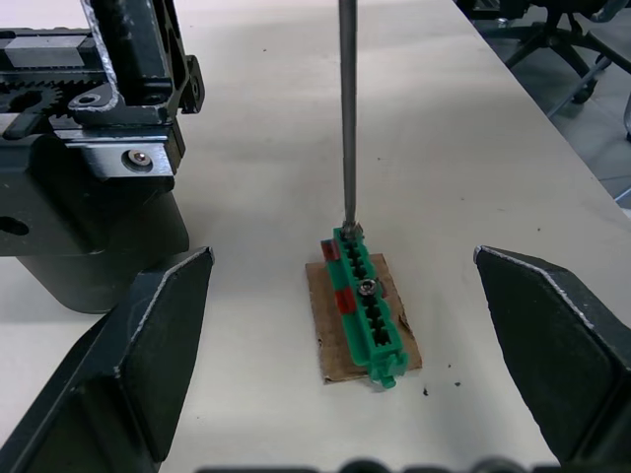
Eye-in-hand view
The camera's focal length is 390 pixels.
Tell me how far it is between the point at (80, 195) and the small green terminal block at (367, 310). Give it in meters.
approx 0.075 meters
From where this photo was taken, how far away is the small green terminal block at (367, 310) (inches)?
It's 4.2 inches away.
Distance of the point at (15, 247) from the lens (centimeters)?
Roughly 8.3 centimeters.
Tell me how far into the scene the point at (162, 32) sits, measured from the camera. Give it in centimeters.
It's roughly 7.7 centimeters from the lens.
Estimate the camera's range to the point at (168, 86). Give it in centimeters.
Roughly 8.2 centimeters.
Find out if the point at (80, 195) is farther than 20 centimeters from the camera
No.
